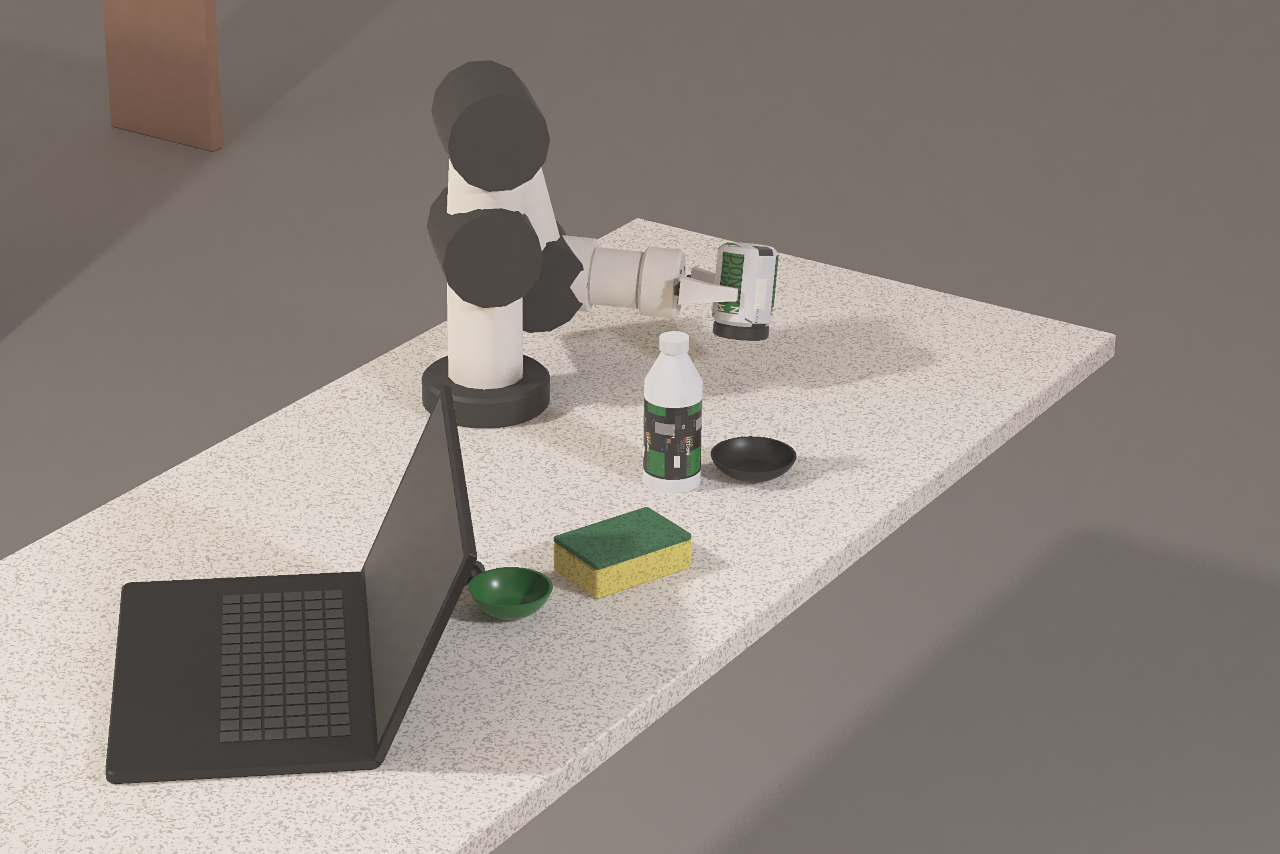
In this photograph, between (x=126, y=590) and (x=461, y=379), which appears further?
(x=461, y=379)

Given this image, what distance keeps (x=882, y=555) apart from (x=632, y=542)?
1592 millimetres

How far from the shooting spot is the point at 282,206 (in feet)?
18.190

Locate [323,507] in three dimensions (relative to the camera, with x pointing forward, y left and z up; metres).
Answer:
(2.826, 0.320, -0.081)

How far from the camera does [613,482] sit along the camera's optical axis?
9.468 feet

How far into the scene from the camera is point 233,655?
252.7 cm

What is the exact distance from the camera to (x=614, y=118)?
6056mm

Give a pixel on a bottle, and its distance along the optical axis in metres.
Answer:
[672,418], 2.829 metres

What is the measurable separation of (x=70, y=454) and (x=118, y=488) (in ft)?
0.510

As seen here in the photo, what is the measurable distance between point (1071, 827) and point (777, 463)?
0.895 meters

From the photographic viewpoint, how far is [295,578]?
2.663m

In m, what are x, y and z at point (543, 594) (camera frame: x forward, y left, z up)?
(2.636, 0.091, -0.158)

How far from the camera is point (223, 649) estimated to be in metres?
2.537

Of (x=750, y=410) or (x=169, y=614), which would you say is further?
(x=750, y=410)

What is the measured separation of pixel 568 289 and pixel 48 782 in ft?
3.060

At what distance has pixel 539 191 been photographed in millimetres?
2979

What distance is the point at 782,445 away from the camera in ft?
9.596

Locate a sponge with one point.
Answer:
(622, 552)
